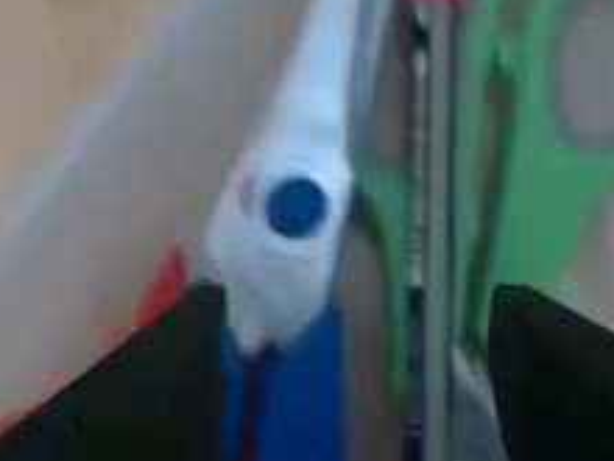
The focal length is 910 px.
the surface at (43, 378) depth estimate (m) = 0.164
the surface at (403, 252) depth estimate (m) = 0.151
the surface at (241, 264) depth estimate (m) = 0.143
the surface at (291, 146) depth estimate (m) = 0.147
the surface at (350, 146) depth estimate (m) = 0.150
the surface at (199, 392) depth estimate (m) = 0.084
